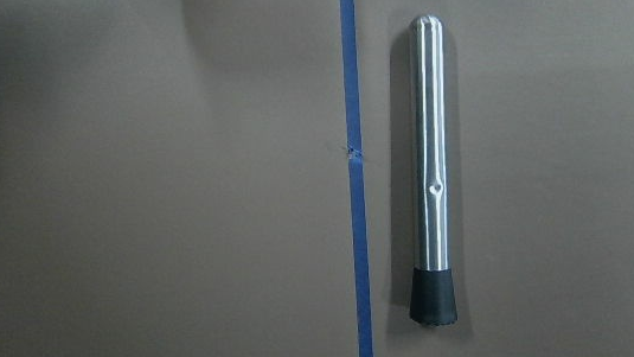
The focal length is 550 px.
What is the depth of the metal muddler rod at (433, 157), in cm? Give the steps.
Physical size ≈ 20.5 cm
Endpoints: (433, 17), (433, 325)
Size in the image = 325 − 17 = 308 px
Distance = focal length × physical size ÷ size in the image = 550 × 20.5 ÷ 308 = 36.6 cm
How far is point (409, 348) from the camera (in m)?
0.389
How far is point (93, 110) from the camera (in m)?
0.388
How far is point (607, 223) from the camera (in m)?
0.390
